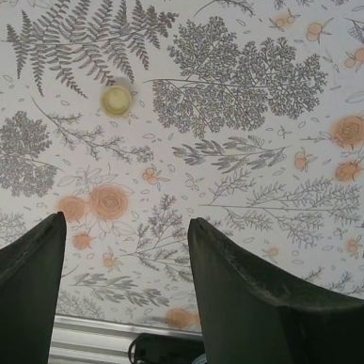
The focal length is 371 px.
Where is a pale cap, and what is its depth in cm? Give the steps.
Position in the image: (116, 99)
Edge pixels: (101, 101), (132, 101)
Span in pixels = 132 - 101 = 31 px
True span ≈ 3.0 cm
Depth = focal length * true span / span in pixels = 371 * 3.0 / 31 = 35.9 cm
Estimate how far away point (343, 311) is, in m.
0.04
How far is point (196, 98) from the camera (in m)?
0.35
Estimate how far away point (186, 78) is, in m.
0.34
